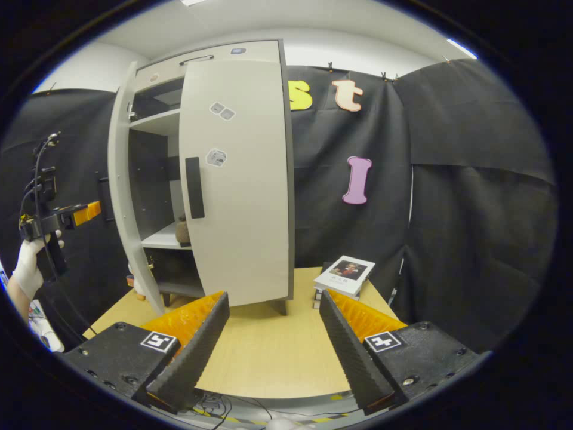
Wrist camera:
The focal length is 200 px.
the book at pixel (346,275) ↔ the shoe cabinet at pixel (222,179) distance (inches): 24
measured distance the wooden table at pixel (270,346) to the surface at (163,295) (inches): 18
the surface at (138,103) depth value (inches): 16
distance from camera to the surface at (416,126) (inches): 32
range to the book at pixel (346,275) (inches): 28
